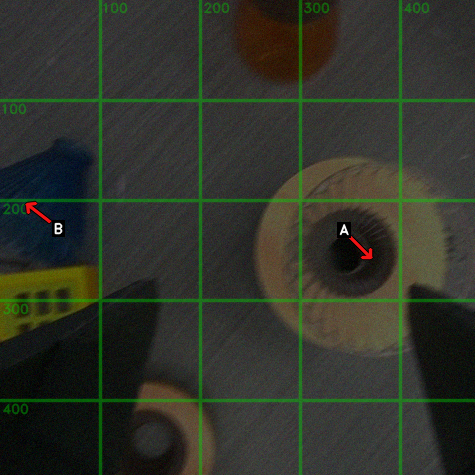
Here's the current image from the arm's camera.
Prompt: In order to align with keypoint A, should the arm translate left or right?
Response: right

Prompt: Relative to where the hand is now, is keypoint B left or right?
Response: left

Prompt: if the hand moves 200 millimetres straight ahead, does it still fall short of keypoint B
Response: no

